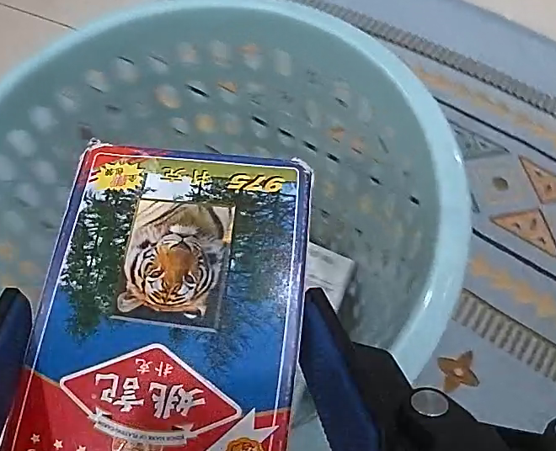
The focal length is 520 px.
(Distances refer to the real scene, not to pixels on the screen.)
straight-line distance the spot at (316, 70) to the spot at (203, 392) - 0.22 m
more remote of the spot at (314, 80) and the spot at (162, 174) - the spot at (314, 80)
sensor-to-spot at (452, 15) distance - 0.60 m
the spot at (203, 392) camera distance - 0.10 m
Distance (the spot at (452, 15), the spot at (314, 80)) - 0.42 m
